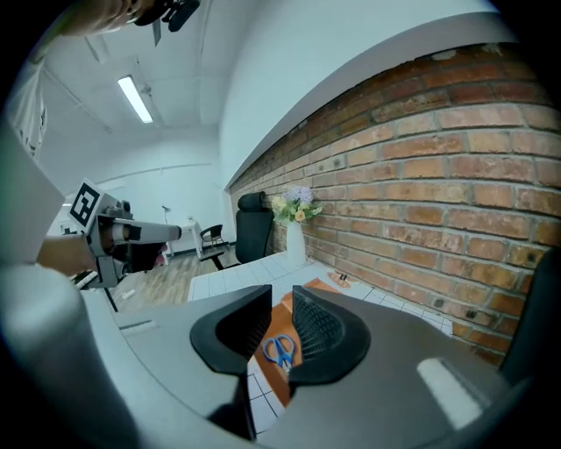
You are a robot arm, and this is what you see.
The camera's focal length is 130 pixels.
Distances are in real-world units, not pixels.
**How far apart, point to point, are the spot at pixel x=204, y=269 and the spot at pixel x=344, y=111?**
2.56 meters

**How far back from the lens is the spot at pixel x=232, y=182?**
2.14 meters

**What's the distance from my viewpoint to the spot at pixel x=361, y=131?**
0.34 meters

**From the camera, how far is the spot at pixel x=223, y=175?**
2.53 meters

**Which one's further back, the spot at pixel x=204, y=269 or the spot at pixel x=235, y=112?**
the spot at pixel x=204, y=269

